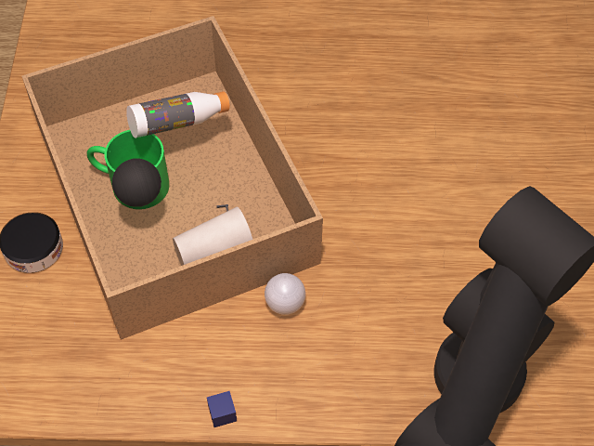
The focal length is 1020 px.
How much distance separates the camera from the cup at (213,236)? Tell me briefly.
The cup at (213,236) sits 4.6 ft from the camera.
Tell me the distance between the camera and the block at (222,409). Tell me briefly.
The block at (222,409) is at a depth of 4.3 ft.
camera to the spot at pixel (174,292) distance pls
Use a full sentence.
The distance between the lens and the spot at pixel (174,292) is 4.4 ft.
